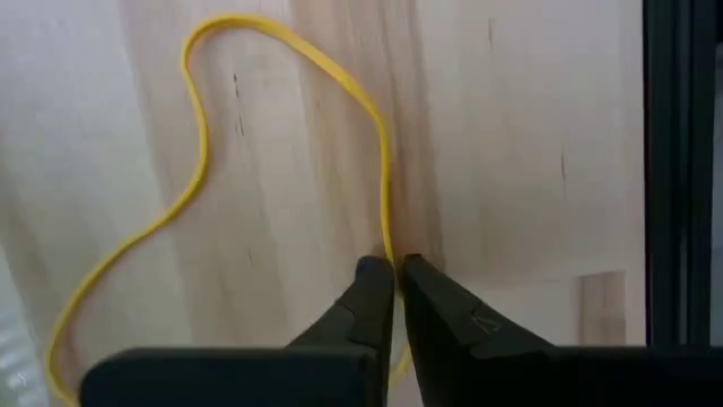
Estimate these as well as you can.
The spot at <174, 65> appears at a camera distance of nine centimetres.
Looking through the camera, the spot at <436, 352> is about seven centimetres away.
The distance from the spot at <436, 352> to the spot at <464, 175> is five centimetres.
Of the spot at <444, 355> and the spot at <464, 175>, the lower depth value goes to the spot at <444, 355>.
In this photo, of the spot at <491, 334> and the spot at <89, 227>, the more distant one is the spot at <89, 227>.
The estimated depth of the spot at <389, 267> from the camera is ten centimetres.
